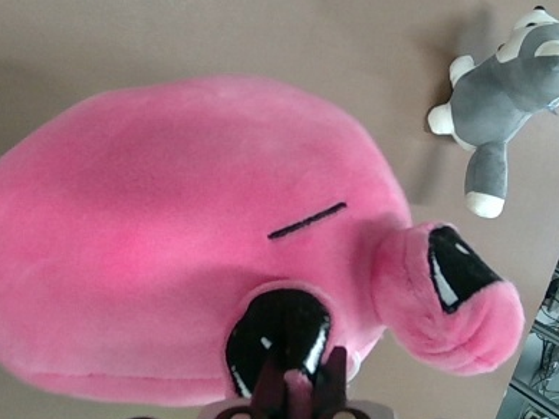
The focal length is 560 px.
Query: Depth to point (x=436, y=389), please. Measure in mm. A rough figure will do. Tell me briefly.
Result: Close to 952 mm.
Query: I'd like the distance from the camera to point (x=536, y=205). Measure in mm. A rough figure will do. Tell me briefly.
Result: Roughly 956 mm.
Query: For this image, is the camera closer to point (x=487, y=307) or not, when compared with point (x=150, y=317)?
Result: yes
Query: Which would the camera see as farther away: point (x=246, y=210) or point (x=480, y=27)? Tell me briefly.
Result: Point (x=480, y=27), by depth.
